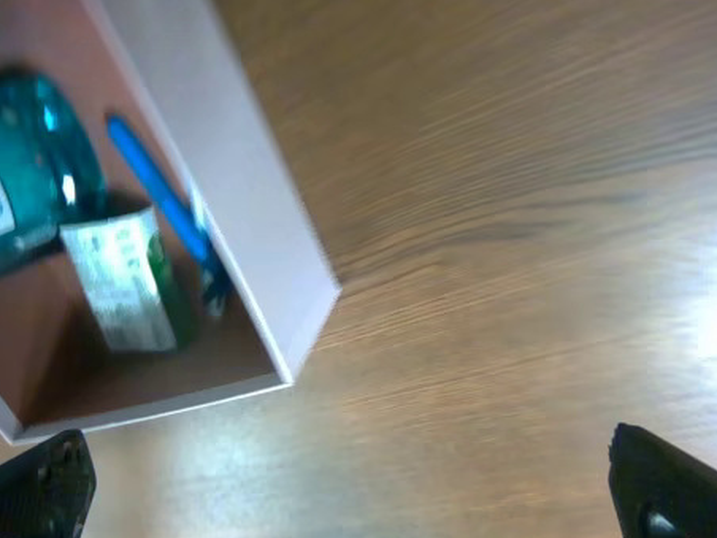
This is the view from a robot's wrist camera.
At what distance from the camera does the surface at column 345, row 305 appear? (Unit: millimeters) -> 312
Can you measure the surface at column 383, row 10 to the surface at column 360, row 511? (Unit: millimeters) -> 335
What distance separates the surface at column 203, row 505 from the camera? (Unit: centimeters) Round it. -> 42
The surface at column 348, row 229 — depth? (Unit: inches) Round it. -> 11
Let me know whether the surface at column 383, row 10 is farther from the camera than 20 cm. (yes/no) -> yes
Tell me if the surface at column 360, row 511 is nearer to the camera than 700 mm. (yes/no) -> yes
